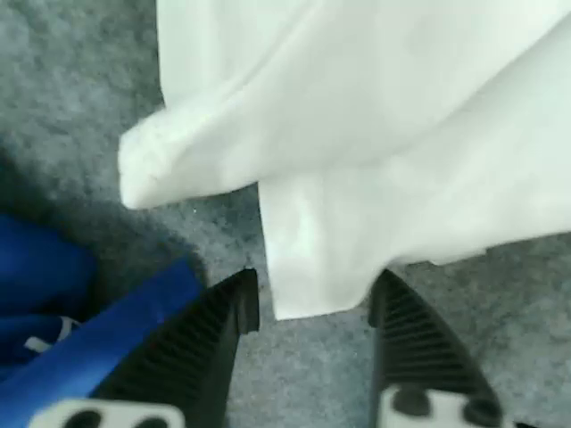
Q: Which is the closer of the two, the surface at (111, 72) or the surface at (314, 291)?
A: surface at (111, 72)
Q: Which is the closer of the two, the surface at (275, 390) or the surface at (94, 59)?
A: surface at (94, 59)
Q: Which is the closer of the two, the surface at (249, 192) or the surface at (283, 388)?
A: surface at (249, 192)
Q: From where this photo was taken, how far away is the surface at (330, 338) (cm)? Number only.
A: 15.2
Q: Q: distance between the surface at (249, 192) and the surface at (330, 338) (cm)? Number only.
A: 6.6
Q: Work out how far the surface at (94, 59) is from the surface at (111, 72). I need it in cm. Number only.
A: 0.5
